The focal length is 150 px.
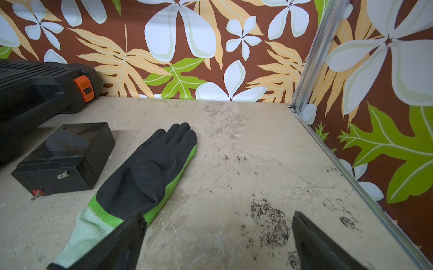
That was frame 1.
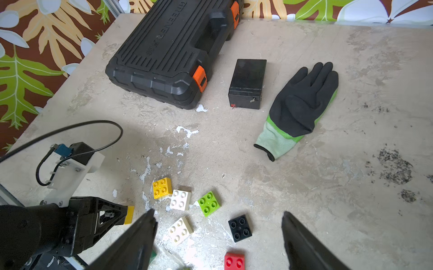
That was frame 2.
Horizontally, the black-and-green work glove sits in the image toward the right.
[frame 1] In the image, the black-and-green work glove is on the left.
